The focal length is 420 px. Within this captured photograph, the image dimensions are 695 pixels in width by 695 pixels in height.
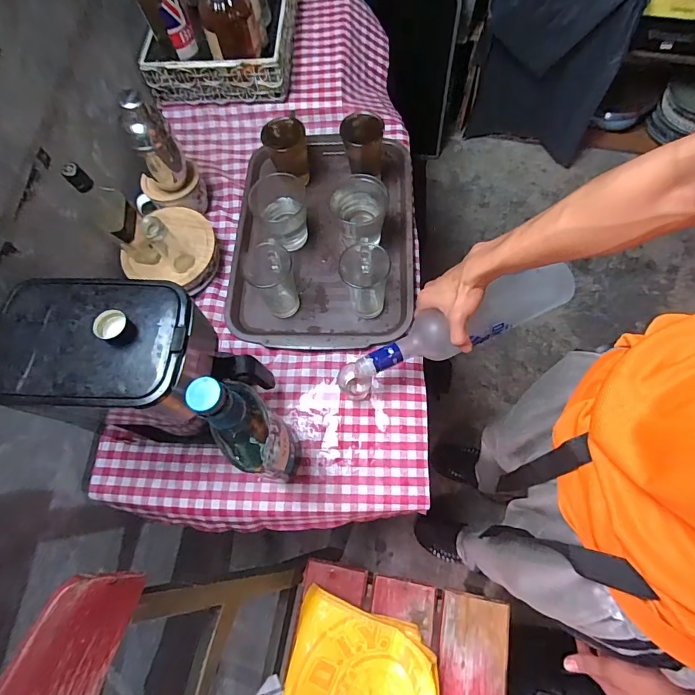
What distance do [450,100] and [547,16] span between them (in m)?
0.373

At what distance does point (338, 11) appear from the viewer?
34.74 inches

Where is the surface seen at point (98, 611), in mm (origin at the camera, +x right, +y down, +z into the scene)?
(-243, 257, 414)

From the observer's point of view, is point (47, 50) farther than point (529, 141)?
No

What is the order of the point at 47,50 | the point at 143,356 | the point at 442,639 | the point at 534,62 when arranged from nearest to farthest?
the point at 143,356 → the point at 47,50 → the point at 442,639 → the point at 534,62

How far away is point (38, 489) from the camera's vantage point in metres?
0.537

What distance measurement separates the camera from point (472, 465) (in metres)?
1.183

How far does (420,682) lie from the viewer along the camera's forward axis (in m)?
0.667

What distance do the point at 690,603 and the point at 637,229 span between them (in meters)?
0.302

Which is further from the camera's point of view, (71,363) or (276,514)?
(276,514)

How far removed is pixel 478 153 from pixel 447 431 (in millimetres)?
1072

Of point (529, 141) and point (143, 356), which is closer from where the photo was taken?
point (143, 356)

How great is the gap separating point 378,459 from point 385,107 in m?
0.682

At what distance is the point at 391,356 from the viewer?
560 mm

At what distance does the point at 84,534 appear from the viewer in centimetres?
63.1

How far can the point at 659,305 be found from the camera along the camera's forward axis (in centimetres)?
134.2

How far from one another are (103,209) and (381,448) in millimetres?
503

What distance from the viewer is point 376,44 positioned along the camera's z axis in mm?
903

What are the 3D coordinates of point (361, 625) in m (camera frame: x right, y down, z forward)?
(0.024, 0.457, 0.696)

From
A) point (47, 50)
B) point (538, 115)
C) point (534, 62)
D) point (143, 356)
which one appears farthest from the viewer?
point (538, 115)

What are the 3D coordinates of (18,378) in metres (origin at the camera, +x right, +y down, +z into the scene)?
(-0.311, 0.030, 0.402)

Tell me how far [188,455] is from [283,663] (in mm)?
437

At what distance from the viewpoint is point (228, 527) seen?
608mm
